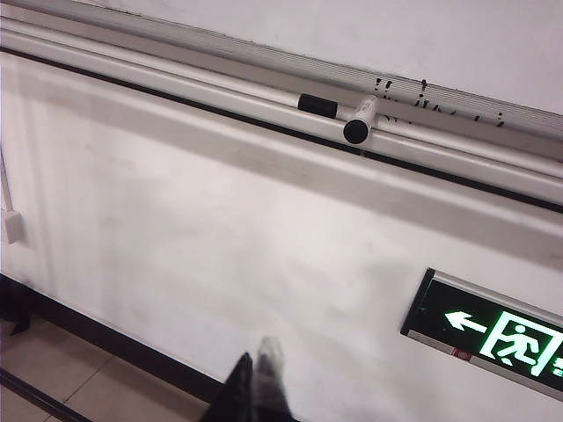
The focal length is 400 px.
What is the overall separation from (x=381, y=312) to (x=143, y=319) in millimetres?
728

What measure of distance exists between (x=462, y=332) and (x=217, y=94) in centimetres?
65.5

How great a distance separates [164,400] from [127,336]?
0.228m

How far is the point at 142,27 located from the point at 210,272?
65.6 cm

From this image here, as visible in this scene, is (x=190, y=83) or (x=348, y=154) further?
(x=348, y=154)

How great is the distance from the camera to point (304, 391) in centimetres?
102.8

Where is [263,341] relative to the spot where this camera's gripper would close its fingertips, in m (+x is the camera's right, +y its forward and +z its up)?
(-0.050, 0.899, -0.285)

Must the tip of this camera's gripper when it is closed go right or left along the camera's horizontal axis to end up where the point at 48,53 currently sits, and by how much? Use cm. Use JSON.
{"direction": "left", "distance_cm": 23.5}

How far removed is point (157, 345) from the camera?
48.34 inches

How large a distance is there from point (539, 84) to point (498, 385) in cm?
68.9

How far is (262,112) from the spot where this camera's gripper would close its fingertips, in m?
0.272

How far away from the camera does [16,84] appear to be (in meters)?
0.919

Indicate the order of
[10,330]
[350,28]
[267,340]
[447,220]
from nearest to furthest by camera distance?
1. [350,28]
2. [447,220]
3. [267,340]
4. [10,330]

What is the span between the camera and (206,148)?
31.53 inches

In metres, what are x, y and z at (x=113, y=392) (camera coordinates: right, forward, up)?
(-0.521, 1.210, -0.547)

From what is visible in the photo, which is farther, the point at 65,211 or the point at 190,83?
the point at 65,211

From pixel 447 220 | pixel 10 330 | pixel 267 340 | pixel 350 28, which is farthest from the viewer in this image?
pixel 10 330

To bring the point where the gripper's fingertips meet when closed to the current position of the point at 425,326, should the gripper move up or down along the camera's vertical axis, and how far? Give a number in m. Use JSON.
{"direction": "down", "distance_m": 0.184}

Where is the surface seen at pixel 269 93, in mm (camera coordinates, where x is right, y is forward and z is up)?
(-16, 366, 107)

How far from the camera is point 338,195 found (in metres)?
0.743

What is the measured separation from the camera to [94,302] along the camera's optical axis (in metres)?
1.260

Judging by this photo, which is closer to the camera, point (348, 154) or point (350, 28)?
point (350, 28)

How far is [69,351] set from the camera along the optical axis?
133.4 centimetres

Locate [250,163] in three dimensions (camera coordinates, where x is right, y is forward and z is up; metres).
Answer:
(-0.072, 0.780, 0.093)

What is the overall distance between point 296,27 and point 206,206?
569 millimetres

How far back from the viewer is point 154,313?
1153mm

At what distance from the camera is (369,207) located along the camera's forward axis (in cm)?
73.0
